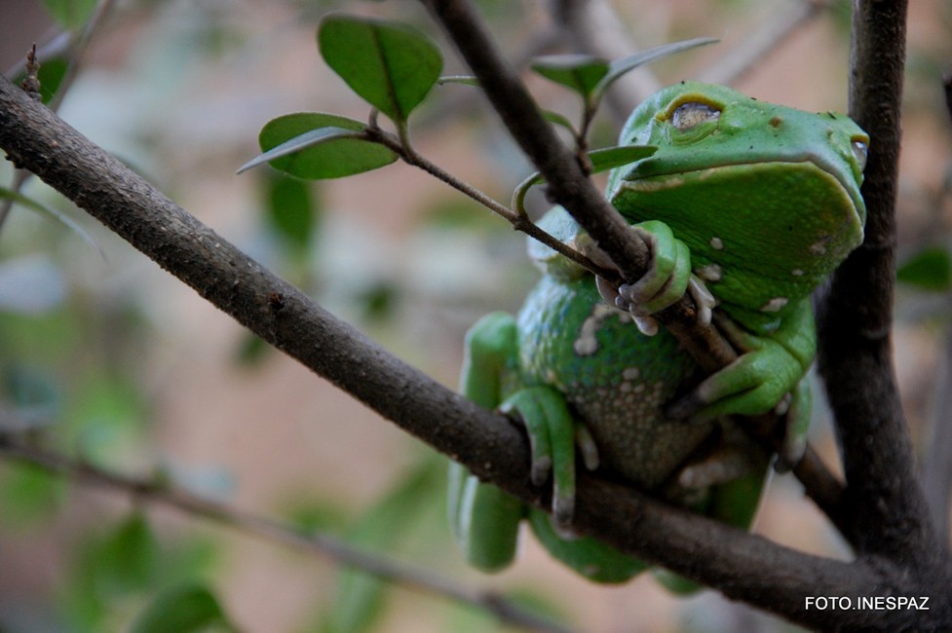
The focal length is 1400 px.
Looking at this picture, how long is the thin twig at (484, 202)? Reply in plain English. Probably 3.0 cm.
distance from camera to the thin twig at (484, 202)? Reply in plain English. Its depth is about 14.5 cm.
